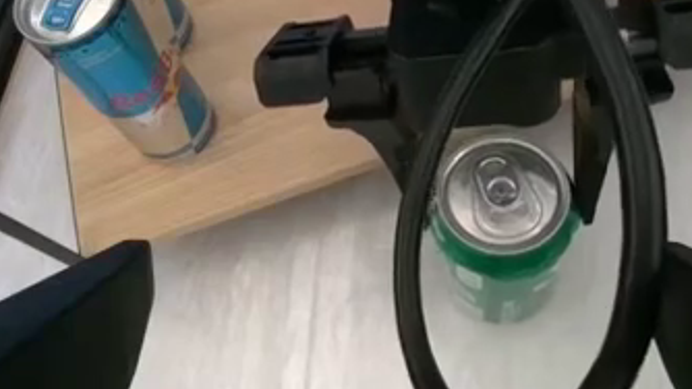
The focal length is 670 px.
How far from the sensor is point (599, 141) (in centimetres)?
25.3

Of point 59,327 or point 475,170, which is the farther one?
point 475,170

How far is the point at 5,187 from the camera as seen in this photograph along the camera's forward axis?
46.4cm

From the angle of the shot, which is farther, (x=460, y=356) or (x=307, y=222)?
(x=307, y=222)

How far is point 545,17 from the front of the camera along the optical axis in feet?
0.61

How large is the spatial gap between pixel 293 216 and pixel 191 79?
0.11 meters

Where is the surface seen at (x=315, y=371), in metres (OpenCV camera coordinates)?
(-0.018, 0.100, 0.386)

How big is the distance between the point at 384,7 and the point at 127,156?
0.607 feet

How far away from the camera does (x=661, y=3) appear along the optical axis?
22.5 centimetres

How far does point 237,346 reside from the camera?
1.303 feet

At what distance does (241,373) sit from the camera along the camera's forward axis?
0.39m

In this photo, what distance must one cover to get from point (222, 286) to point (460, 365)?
0.485 ft

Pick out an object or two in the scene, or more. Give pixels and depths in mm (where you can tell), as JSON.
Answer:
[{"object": "shelf", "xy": [247, 90]}, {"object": "green can", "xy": [504, 226], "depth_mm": 280}]

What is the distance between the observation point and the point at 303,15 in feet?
1.40

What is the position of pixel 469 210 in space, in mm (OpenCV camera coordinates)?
(51, 6, 285)

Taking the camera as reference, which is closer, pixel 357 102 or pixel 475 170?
pixel 357 102

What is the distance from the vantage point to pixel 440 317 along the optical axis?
15.21 inches

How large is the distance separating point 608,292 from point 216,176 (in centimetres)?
22.9
